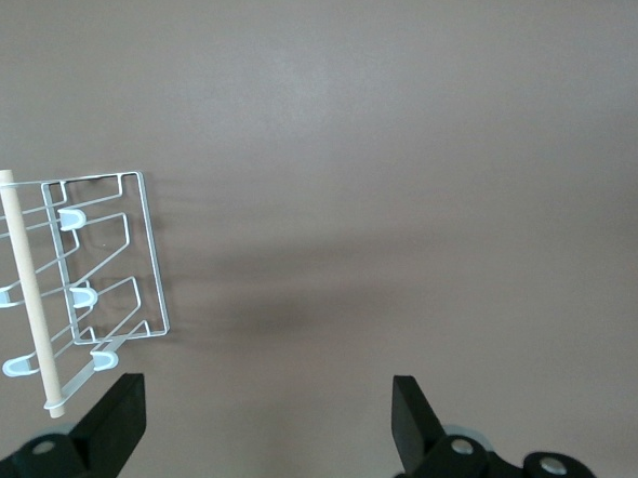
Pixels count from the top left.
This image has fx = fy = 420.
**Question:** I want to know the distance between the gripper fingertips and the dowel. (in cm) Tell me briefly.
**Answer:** Approximately 35.2 centimeters.

